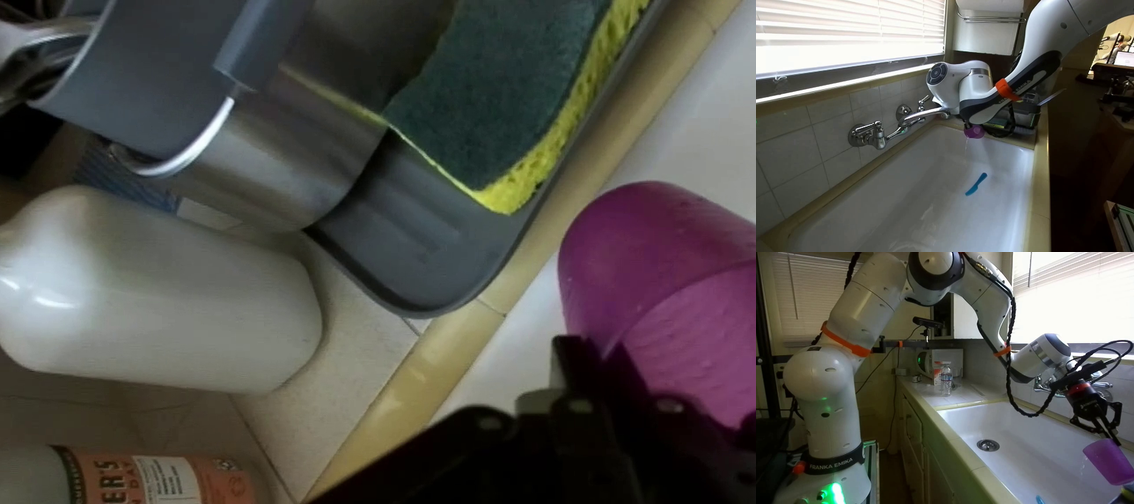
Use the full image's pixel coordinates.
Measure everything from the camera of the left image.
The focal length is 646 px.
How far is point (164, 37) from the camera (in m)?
0.197
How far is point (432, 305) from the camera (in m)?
0.239
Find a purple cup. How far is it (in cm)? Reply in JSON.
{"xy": [663, 247], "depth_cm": 16.3}
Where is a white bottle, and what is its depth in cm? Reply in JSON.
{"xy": [154, 291], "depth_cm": 25.9}
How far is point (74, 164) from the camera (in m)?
0.563
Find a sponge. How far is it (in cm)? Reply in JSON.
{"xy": [505, 89], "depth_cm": 21.6}
